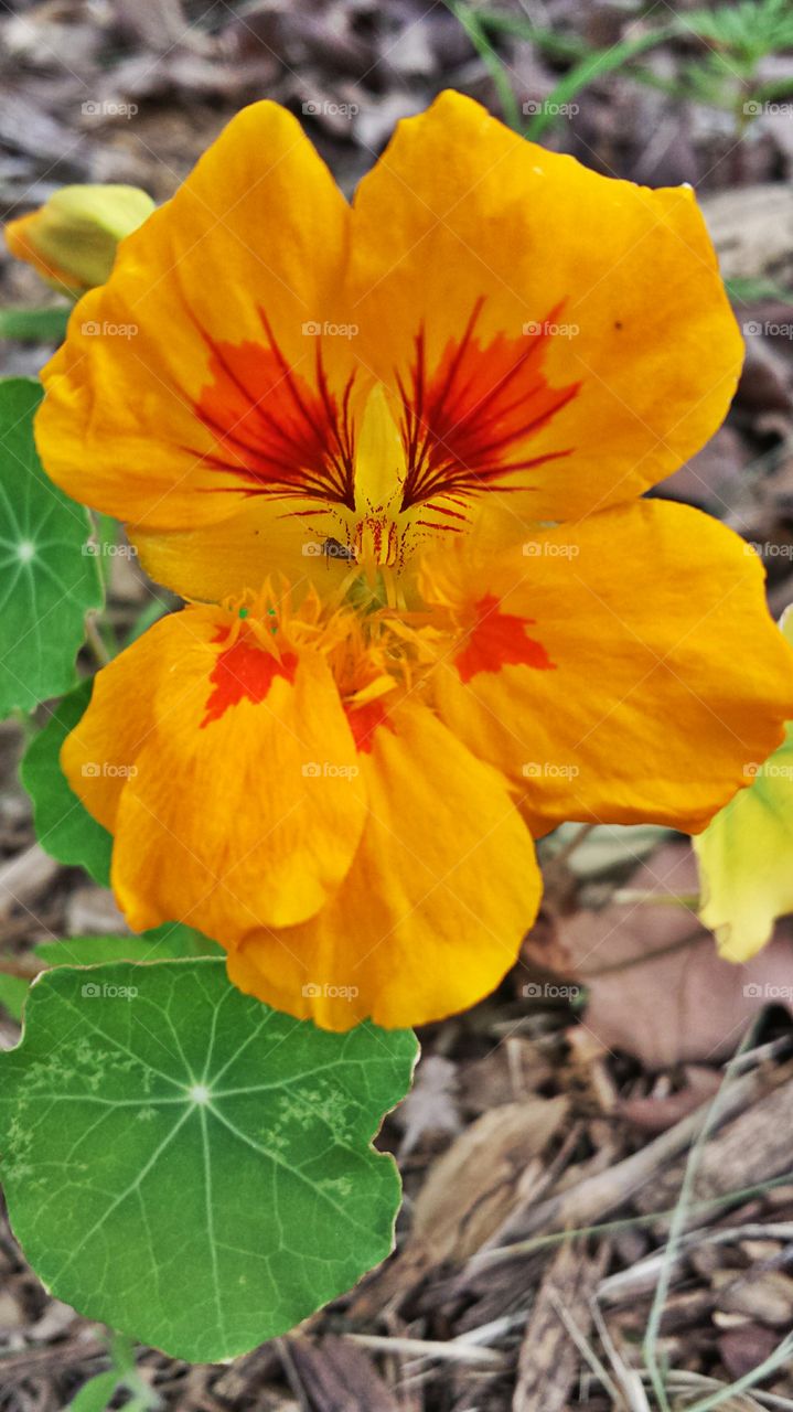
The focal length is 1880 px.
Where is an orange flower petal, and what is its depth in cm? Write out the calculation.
Location: (549, 296)
Edge pixels: (384, 156), (688, 452)
Apparent size = sqrt((688 - 384)**2 + (452 - 156)**2) = 424 px
Real size ~ 2.7 cm
Depth = focal length * real size / apparent size = 1880 * 2.7 / 424 = 12.0 cm
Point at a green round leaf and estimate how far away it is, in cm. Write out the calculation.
Location: (61, 798)
Edge pixels: (55, 706), (100, 886)
Apparent size = sqrt((100 - 55)**2 + (886 - 706)**2) = 186 px
Real size ~ 1.5 cm
Depth = focal length * real size / apparent size = 1880 * 1.5 / 186 = 15.2 cm
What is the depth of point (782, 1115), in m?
0.161
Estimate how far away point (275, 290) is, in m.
0.121
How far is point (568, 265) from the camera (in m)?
0.120
